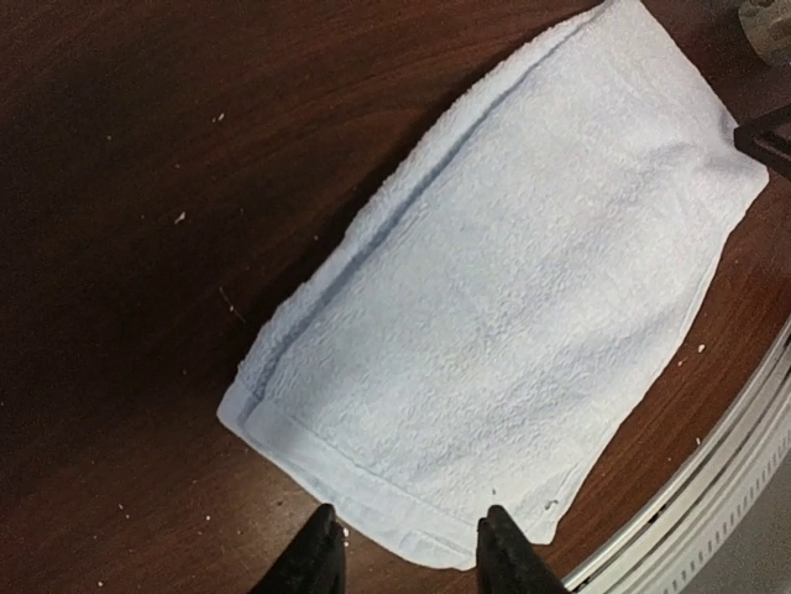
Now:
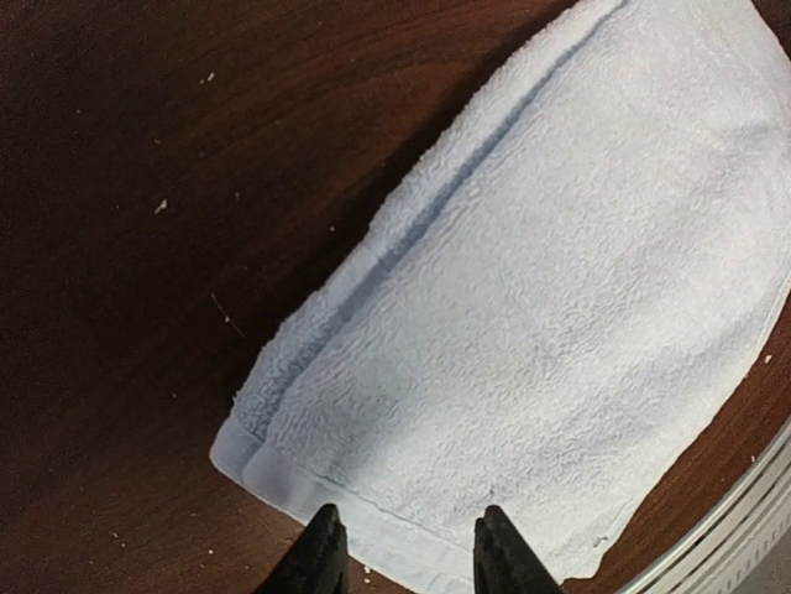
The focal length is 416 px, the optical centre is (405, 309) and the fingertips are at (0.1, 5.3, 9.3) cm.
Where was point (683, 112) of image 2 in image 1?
[601, 139]
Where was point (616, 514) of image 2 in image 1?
[563, 479]
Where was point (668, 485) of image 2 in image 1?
[613, 460]
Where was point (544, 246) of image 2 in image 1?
[481, 248]
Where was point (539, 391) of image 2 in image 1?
[482, 364]
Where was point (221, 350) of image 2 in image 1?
[226, 334]
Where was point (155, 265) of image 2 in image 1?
[173, 265]
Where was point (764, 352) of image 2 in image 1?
[690, 338]
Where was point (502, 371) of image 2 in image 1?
[451, 348]
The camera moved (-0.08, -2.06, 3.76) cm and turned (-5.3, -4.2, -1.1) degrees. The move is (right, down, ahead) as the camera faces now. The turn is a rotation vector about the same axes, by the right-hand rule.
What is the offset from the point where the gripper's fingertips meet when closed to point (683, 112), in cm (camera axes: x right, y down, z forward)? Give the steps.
Match in image 1: (601, 139)
Lens distortion: too large to triangulate
Depth ≈ 14.3 cm
Right of the camera ≈ 12.4 cm
Down from the camera ≈ -8.7 cm
From the fingertips = (right, down, depth) − fingertips = (12.4, -8.7, 14.3) − (0.1, 5.3, 9.3) = (12.3, -14.0, 5.0) cm
Between the fingers? no
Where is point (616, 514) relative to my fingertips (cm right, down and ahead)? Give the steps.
Match in image 1: (563, 479)
Lens distortion: too large to triangulate
Depth ≈ 15.3 cm
Right of the camera ≈ 9.3 cm
Down from the camera ≈ 9.1 cm
From the fingertips = (right, down, depth) − fingertips = (9.3, 9.1, 15.3) − (0.1, 5.3, 9.3) = (9.2, 3.8, 6.0) cm
Between the fingers? no
